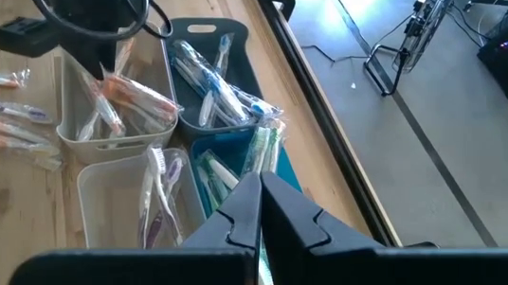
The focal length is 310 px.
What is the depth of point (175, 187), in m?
0.36
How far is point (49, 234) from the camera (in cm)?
35.4
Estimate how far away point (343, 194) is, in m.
0.48
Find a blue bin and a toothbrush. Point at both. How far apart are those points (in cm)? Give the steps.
Blue bin: pixel (229, 144), depth ≈ 41.1 cm
Toothbrush: pixel (154, 151), depth ≈ 34.7 cm
Difference across the image ≈ 8.5 cm
Depth difference = 41.1 - 34.7 = 6.4 cm
Total distance = √(difference across the image² + depth difference²) = √(8.5² + 6.4²) = 10.6 cm
